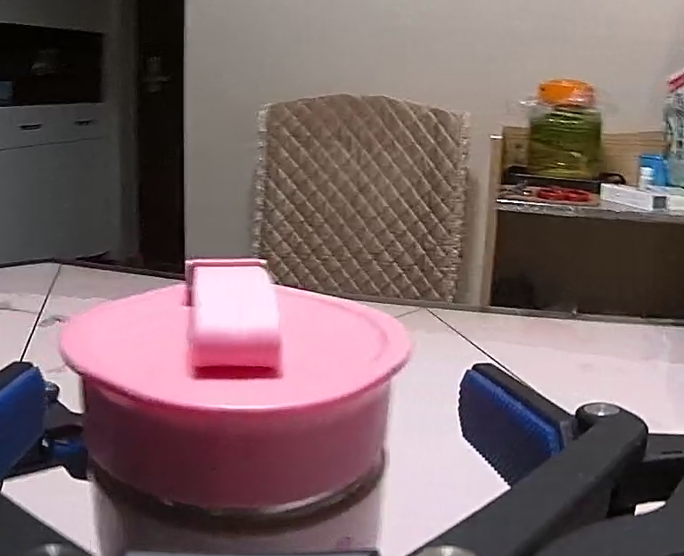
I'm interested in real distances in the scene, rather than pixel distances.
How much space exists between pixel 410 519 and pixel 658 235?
1.105m

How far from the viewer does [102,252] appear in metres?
3.231

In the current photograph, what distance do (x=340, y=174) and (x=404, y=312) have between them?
709 millimetres

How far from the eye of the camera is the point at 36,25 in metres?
2.553

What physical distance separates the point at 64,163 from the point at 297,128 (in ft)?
6.347

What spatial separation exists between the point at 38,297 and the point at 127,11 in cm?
289.3

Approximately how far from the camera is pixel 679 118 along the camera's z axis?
3.579 ft

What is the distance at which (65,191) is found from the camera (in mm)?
2893

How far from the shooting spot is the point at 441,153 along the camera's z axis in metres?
1.287

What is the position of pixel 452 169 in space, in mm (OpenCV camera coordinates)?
(219, -209, 1285)

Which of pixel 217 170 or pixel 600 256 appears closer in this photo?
pixel 600 256

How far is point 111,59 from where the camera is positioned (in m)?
3.099

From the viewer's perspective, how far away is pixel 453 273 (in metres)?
1.304

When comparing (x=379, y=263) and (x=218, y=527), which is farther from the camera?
(x=379, y=263)

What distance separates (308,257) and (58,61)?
2.265m

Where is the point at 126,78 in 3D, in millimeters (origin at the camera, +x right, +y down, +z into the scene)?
(-1091, -1014, 3162)

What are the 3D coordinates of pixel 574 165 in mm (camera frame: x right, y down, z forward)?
(446, -204, 1199)

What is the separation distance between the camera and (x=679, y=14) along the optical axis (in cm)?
119.9

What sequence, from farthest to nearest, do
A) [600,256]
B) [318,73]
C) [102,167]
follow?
[102,167] > [318,73] > [600,256]

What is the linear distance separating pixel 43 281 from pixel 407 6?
101.3 cm

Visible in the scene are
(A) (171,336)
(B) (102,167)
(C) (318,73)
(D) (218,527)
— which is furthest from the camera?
(B) (102,167)

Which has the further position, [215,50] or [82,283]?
[215,50]

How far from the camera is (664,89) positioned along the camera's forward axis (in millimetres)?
1249
